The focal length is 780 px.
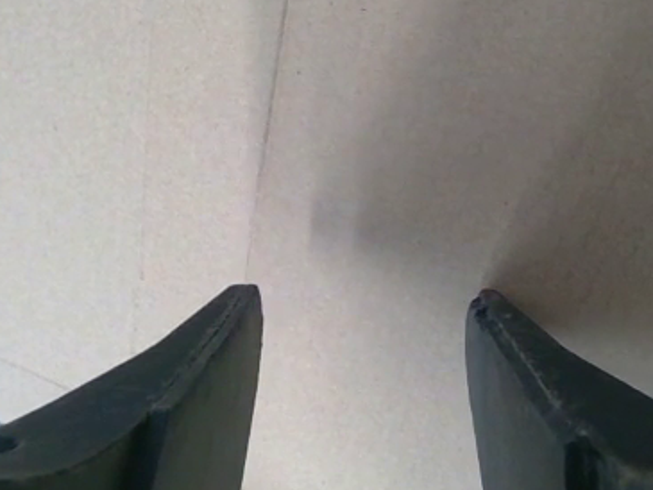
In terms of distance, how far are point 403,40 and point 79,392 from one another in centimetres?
7.5

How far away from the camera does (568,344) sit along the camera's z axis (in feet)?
0.453

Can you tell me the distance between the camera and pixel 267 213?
16.6 cm

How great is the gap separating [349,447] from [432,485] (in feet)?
0.071

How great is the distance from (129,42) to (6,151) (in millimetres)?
66

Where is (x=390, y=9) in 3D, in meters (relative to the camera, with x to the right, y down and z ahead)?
(0.011, -0.039, 0.128)

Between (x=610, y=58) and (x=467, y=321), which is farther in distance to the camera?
(x=467, y=321)

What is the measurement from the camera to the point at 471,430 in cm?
16.2

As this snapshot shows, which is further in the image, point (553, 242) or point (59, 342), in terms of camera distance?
point (59, 342)

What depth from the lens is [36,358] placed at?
9.98 inches

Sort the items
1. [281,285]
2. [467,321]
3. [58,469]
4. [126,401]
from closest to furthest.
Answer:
[58,469] < [126,401] < [467,321] < [281,285]

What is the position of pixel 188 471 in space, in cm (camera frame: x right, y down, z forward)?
(-1.6, 2.7, 9.5)

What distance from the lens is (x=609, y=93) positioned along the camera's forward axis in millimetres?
113

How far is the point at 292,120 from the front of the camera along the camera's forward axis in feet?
0.494

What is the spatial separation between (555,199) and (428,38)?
34 mm

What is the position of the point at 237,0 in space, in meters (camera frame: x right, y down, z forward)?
(-0.017, -0.046, 0.146)

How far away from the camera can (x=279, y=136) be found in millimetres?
155

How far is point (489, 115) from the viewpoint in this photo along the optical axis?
126mm

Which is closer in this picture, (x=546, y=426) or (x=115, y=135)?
(x=546, y=426)

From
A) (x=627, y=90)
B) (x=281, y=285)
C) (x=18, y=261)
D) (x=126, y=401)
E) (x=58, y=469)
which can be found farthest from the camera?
(x=18, y=261)

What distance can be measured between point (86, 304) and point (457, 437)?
0.377 ft

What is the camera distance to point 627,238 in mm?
122

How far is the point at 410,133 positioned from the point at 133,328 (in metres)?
0.111
